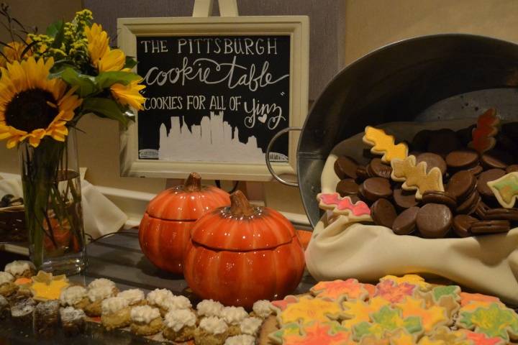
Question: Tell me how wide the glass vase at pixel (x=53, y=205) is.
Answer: 0.3 ft

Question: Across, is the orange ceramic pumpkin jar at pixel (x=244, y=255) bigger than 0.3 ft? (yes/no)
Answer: yes

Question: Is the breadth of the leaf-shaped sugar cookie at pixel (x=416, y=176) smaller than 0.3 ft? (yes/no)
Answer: yes

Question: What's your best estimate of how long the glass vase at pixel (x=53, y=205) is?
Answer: 0.7 ft

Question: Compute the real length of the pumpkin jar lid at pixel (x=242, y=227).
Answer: 0.5 ft

